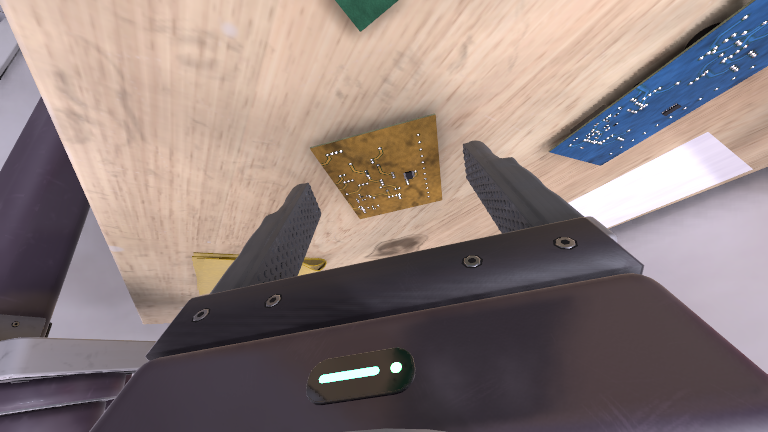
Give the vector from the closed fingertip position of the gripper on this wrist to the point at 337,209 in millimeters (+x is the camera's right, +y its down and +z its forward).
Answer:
(-47, 16, 94)

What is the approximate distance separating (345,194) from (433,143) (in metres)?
0.082

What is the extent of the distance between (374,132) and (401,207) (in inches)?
4.11

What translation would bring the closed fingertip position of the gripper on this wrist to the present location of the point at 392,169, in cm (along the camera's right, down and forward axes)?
(0.4, -1.2, 3.1)

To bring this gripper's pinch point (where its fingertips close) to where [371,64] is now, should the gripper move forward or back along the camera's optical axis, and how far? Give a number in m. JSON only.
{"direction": "back", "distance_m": 0.035}

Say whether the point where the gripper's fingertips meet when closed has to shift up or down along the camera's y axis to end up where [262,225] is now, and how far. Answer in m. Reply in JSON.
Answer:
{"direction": "down", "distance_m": 0.027}

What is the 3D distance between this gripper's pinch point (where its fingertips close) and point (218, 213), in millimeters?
164

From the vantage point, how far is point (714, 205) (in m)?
0.377

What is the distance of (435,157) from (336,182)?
7.5cm

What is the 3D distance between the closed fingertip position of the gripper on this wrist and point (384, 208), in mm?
84

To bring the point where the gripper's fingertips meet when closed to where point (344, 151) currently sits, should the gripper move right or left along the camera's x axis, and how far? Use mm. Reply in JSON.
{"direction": "left", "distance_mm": 28}

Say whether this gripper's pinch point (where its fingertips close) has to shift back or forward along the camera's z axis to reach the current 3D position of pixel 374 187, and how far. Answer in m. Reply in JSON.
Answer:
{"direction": "forward", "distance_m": 0.049}

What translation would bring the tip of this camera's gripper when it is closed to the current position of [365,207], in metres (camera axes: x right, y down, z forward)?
(-0.019, 0.015, 0.076)

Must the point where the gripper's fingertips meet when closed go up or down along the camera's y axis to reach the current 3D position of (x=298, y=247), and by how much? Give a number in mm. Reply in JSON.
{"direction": "down", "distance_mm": 38}

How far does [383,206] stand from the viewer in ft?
0.865

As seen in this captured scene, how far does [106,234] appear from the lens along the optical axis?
258 millimetres

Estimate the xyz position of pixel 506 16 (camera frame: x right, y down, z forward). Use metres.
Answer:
(0.058, -0.094, 0.138)

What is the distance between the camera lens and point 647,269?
0.425 metres

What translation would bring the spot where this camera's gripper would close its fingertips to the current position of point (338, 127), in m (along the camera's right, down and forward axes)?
(-0.031, -0.034, 0.001)

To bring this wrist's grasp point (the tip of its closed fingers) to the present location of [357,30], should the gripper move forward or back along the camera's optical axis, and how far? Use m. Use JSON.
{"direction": "back", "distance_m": 0.051}
